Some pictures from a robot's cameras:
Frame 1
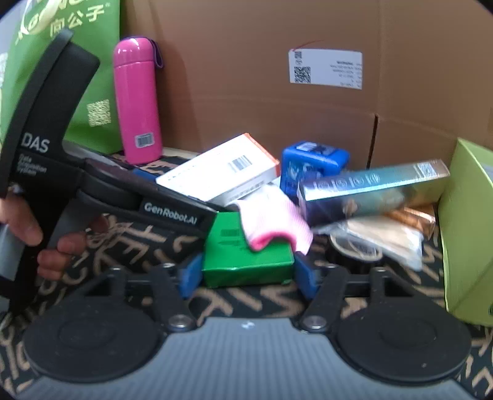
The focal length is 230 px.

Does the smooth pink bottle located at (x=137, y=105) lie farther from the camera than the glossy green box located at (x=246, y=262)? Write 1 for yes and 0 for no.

1

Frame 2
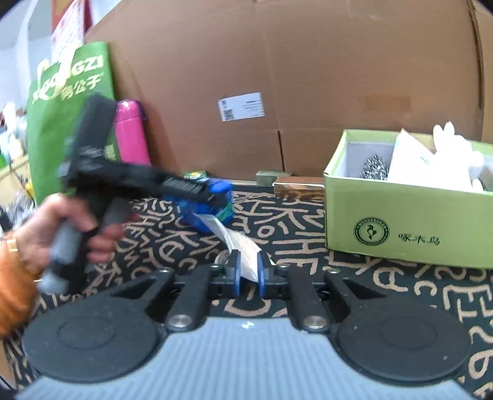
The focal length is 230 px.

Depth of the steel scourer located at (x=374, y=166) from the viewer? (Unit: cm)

25.6 centimeters

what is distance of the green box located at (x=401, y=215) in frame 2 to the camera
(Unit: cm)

16.3 centimeters

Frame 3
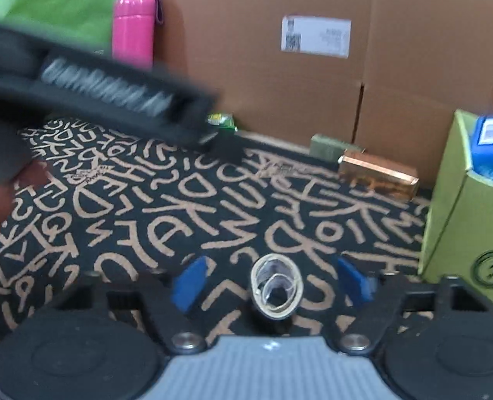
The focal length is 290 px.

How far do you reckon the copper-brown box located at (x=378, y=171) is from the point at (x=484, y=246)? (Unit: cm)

13.5 centimeters

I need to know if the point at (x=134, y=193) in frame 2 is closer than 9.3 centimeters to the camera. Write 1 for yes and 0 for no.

0

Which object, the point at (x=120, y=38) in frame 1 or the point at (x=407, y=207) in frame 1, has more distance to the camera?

the point at (x=120, y=38) in frame 1

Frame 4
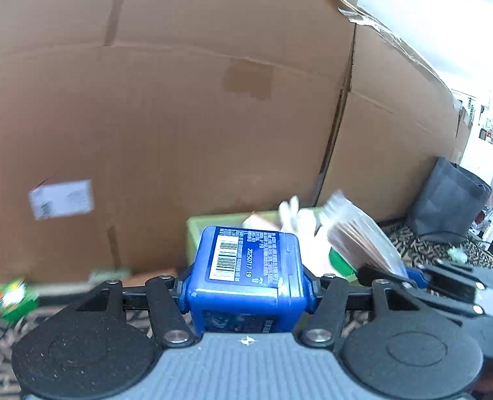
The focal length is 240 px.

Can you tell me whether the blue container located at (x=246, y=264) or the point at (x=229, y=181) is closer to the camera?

the blue container located at (x=246, y=264)

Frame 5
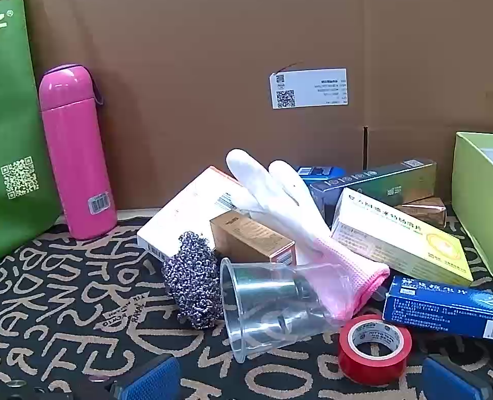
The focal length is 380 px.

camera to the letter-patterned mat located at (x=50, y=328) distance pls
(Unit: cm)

27.7 centimeters

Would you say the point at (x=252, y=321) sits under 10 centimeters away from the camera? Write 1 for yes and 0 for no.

0

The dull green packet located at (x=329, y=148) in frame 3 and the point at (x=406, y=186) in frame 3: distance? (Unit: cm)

9.5 centimeters

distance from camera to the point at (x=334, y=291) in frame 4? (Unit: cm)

8.4 centimeters

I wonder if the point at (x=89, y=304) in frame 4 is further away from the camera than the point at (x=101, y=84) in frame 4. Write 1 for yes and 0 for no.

0

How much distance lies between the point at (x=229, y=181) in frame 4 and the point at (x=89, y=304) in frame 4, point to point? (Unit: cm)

25.5 centimeters

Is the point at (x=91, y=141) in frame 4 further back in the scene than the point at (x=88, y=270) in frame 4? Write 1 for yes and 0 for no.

0

